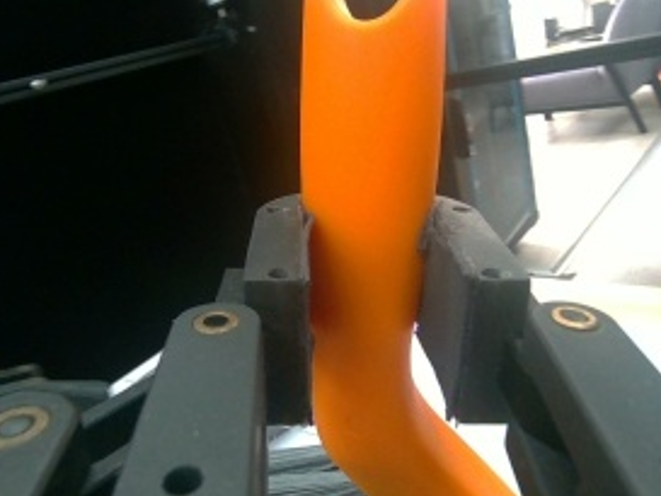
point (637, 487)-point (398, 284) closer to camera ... Point (637, 487).
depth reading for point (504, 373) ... 0.077 meters.
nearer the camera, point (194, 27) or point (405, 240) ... Point (405, 240).
